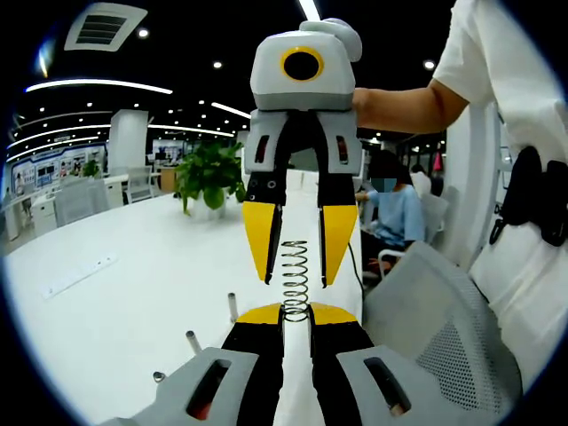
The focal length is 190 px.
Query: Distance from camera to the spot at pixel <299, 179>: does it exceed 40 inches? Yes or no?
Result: Yes
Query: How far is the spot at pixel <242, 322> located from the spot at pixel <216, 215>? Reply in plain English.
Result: The distance of the spot at pixel <242, 322> from the spot at pixel <216, 215> is about 27.0 inches.
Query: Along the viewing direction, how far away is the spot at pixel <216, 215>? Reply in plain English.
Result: The spot at pixel <216, 215> lies at roughly 27.7 inches from the camera.
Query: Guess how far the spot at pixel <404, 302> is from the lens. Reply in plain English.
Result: The photo places the spot at pixel <404, 302> at a depth of 9.1 inches.
